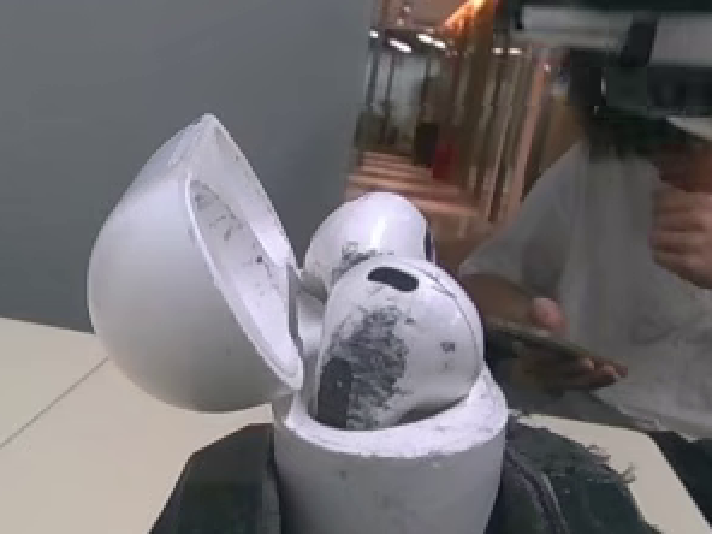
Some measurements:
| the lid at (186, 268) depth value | 7.5 centimetres. |
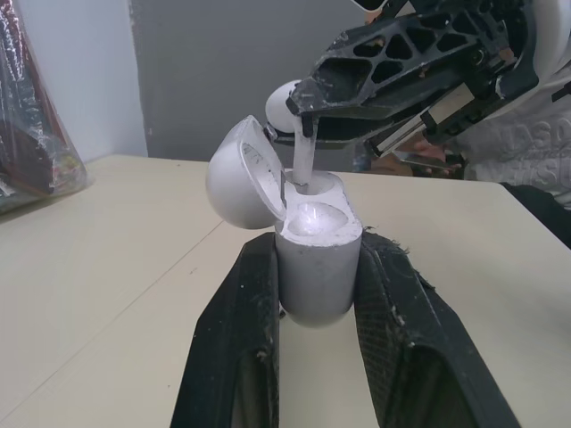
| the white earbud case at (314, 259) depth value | 7.6 centimetres. |
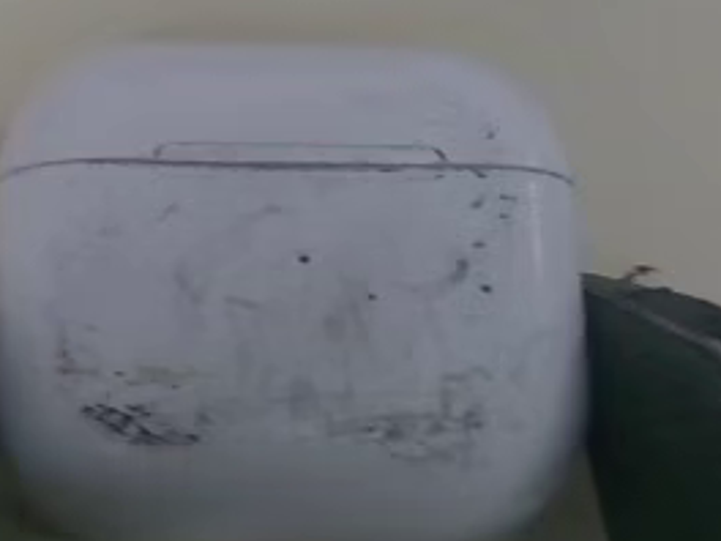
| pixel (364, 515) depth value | 8.3 centimetres. |
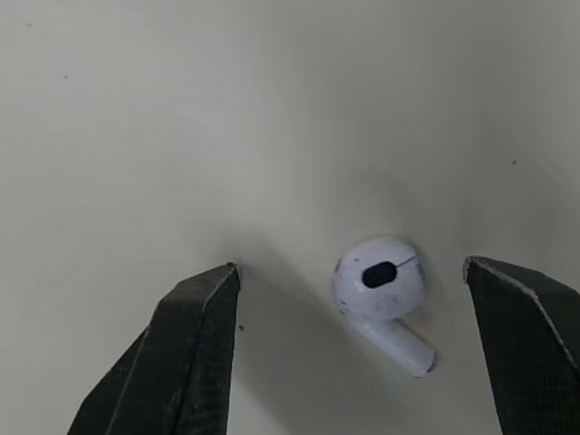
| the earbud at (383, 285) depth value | 9.8 centimetres. |
